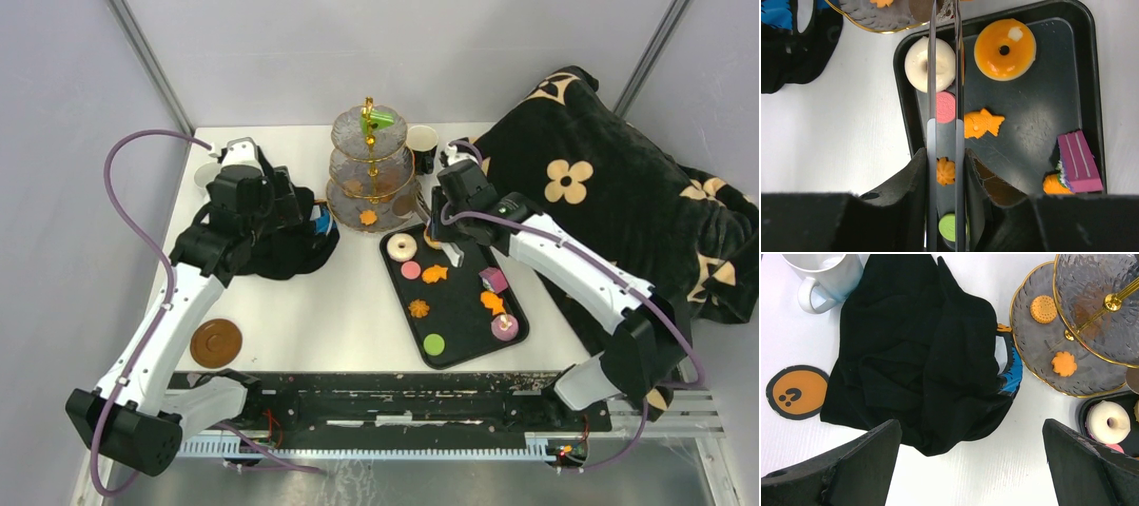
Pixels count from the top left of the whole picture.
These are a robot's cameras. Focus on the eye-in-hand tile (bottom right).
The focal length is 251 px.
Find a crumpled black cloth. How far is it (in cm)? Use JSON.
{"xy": [911, 352], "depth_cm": 34.6}
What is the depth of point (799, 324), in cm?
38.4
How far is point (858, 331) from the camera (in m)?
0.37
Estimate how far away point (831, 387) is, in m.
0.37
